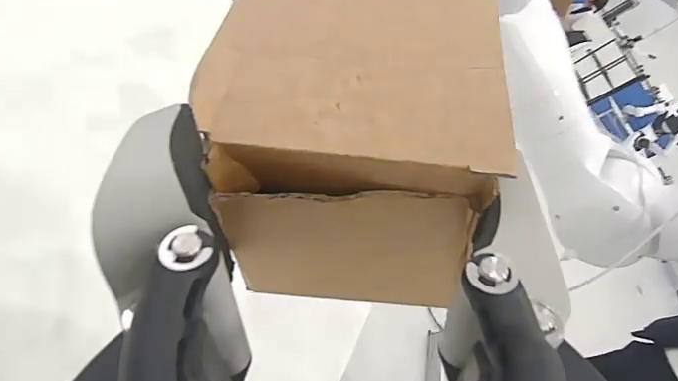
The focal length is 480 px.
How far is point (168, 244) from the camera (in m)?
0.088
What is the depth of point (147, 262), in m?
0.093
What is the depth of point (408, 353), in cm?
171.8
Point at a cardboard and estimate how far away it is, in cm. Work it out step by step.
Position in the image: (353, 114)
Opposite edges: (201, 130), (513, 146)
Size in the image = √((513 − 201)² + (146 − 130)²) = 312 px
True size ≈ 7.1 cm
Distance from the camera = focal length × true size / size in the image = 480 × 7.1 / 312 = 10.9 cm
